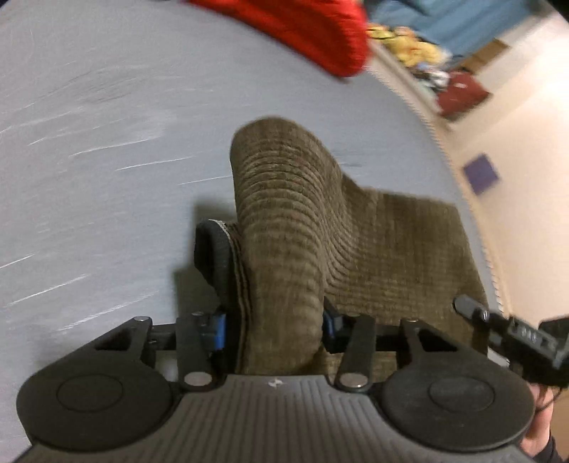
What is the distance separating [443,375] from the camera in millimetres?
55

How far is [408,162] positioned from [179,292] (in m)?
0.817

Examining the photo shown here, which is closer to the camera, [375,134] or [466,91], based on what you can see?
[375,134]

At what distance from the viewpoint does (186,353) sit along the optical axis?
0.240ft

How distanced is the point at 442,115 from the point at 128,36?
1684mm

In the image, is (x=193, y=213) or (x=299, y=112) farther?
(x=299, y=112)

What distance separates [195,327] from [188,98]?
371 millimetres

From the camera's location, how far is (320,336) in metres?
0.103

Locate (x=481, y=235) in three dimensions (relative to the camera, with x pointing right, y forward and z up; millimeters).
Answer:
(931, 961, 26)

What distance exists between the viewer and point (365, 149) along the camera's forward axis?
61.1 cm

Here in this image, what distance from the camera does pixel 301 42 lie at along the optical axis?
2.055 feet

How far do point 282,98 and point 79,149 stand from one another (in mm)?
406

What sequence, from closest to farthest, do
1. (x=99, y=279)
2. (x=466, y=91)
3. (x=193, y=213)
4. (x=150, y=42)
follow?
1. (x=99, y=279)
2. (x=193, y=213)
3. (x=150, y=42)
4. (x=466, y=91)

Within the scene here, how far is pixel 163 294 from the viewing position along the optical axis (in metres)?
0.224

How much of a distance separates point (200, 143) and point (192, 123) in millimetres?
39

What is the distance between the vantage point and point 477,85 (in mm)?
1086

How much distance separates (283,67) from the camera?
581mm

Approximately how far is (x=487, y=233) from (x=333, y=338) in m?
1.685

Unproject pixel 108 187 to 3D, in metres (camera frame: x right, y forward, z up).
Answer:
(-0.176, 0.228, 0.055)

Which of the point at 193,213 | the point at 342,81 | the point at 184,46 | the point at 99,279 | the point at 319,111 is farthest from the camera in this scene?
the point at 342,81

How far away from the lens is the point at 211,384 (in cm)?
5.9

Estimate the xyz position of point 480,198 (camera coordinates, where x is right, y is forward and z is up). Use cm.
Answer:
(128.6, 131.8, 27.0)

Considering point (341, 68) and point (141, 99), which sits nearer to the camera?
point (141, 99)
